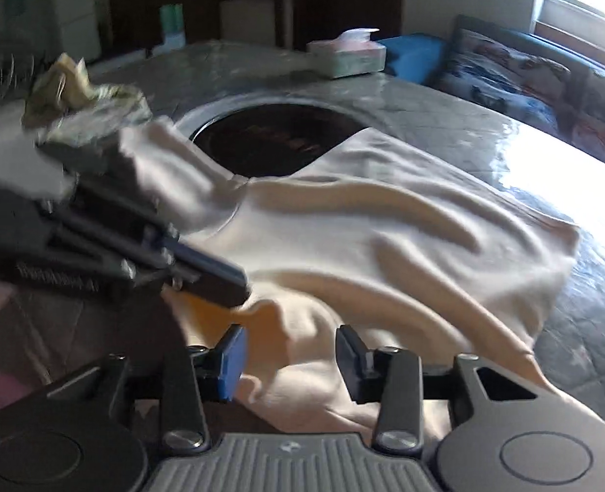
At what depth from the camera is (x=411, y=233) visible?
0.994 feet

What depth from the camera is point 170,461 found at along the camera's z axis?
4.8 cm

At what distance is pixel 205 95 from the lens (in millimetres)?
556

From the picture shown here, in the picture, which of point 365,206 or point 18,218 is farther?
point 365,206

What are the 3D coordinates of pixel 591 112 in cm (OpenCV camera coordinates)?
(138.9, -63.3, 125.2)

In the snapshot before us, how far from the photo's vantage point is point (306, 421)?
0.160 m

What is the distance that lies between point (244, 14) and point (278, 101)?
2.562 metres

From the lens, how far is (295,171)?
39.0 cm

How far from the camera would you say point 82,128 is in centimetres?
46.7

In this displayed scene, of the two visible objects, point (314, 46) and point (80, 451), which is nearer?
point (80, 451)

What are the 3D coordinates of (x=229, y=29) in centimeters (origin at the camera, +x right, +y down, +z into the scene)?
(-60.5, -182.5, 264.4)

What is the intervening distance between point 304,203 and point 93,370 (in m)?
0.265

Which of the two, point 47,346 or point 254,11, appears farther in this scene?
point 254,11

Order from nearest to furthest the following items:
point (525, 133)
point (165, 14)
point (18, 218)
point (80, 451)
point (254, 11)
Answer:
point (80, 451) < point (18, 218) < point (525, 133) < point (254, 11) < point (165, 14)

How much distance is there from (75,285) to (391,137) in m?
0.397

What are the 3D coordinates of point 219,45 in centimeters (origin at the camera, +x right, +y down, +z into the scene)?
(-21.2, -51.8, 82.7)

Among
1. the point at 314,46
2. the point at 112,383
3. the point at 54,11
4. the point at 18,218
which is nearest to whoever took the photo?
the point at 112,383

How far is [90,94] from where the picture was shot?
0.515m

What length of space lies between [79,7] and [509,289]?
4732mm

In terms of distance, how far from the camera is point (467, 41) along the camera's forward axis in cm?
152.2

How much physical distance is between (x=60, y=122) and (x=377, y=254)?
556 mm

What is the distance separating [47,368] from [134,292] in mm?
145

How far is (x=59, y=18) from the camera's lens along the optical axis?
283.9 cm
